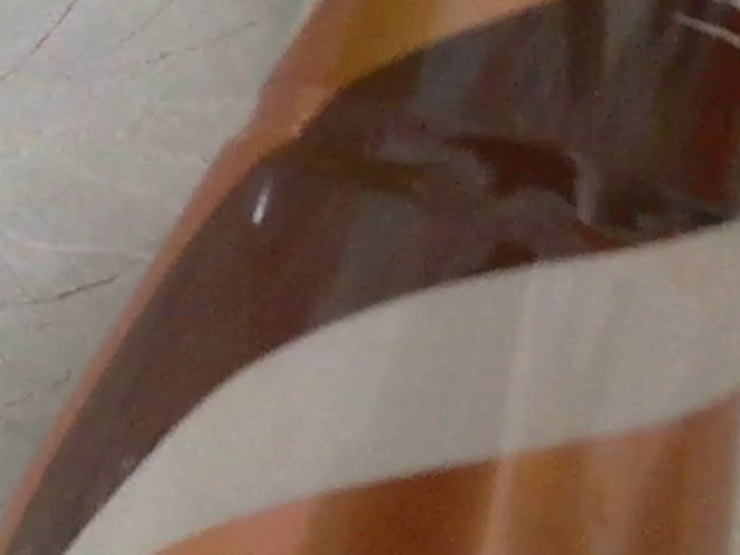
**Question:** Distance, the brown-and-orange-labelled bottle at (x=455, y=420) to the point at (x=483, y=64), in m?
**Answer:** It comes to 0.024 m.

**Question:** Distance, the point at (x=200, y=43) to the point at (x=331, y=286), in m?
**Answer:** It comes to 0.041 m.

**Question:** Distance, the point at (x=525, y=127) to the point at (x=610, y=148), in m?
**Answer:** It comes to 0.006 m.

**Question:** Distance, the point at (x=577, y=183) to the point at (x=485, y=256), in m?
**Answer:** It comes to 0.008 m.

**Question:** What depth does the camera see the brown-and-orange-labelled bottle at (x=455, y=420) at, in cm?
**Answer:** Close to 6.0 cm.

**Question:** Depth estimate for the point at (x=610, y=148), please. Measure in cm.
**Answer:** 6.5 cm, roughly.

